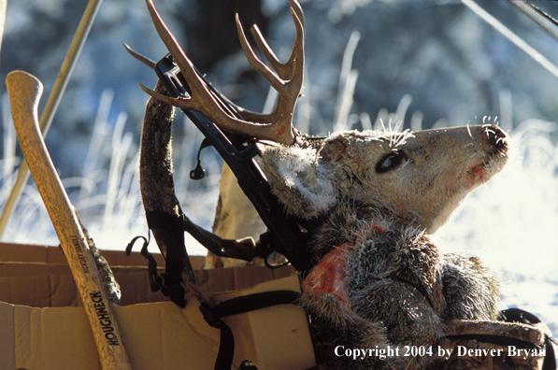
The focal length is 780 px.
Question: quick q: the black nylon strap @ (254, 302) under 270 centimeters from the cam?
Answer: yes

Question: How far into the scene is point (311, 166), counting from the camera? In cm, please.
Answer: 140.1 centimeters

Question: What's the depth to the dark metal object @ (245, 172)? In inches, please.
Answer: 53.4 inches

